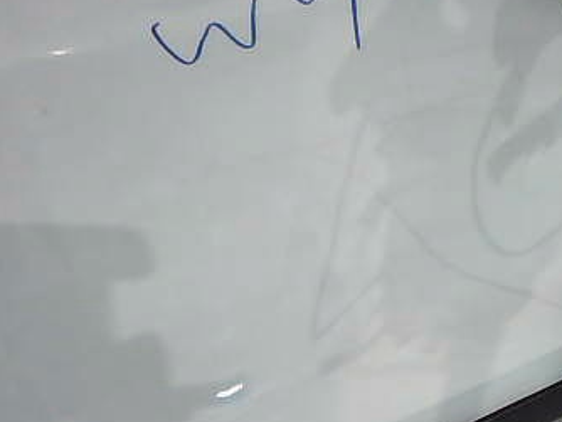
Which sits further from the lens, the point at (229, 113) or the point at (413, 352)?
the point at (413, 352)
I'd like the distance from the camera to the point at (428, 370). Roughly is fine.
60 cm
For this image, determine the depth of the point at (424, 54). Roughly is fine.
42 cm
